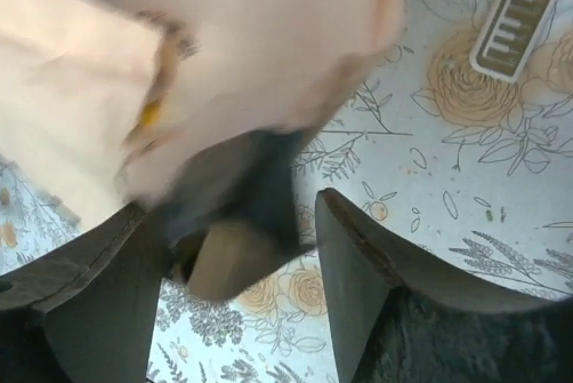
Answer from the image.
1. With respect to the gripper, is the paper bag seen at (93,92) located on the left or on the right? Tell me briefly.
Horizontally, the paper bag seen at (93,92) is offset from the gripper to the left.
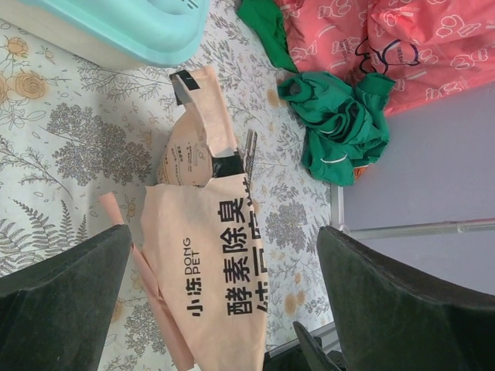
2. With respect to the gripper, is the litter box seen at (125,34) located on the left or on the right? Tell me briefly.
Horizontally, the litter box seen at (125,34) is offset from the gripper to the left.
